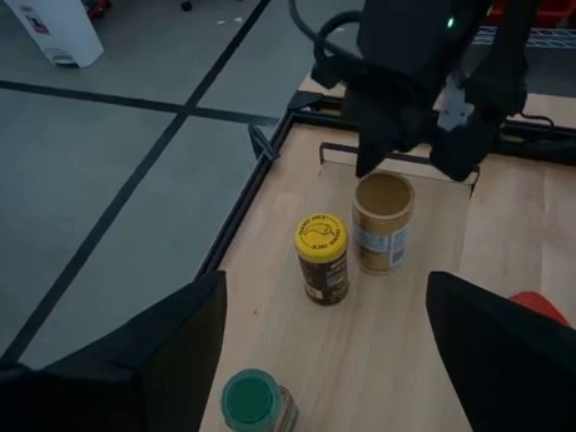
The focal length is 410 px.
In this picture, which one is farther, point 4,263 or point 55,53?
point 55,53

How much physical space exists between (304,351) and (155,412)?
0.371 m

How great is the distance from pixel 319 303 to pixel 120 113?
2.220m

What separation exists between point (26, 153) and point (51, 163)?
0.203 meters

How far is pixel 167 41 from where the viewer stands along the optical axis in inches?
108.10

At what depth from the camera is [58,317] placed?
5.016ft

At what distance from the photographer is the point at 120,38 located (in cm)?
285.3

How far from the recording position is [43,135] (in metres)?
2.256

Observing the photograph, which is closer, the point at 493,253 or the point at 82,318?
the point at 493,253

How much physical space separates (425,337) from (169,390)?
387mm

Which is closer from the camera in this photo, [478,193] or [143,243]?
[478,193]

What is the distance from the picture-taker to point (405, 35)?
27.4 centimetres

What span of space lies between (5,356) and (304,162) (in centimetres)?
139.1

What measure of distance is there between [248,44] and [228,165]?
3.591 ft

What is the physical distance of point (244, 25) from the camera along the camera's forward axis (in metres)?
2.761

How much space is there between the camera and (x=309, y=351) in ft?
1.366

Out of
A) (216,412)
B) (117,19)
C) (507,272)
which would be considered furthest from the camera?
(117,19)

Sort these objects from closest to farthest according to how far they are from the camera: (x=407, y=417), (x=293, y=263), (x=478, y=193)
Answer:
(x=407, y=417)
(x=293, y=263)
(x=478, y=193)

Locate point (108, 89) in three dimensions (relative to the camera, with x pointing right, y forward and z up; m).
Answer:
(-1.090, 2.472, 0.769)

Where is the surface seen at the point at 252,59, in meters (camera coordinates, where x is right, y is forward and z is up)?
(-0.218, 2.503, 0.962)

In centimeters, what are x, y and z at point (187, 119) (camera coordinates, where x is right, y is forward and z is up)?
(-54.2, 219.7, 52.0)

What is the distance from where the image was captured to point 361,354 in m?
0.407

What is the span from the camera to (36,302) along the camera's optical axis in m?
1.584
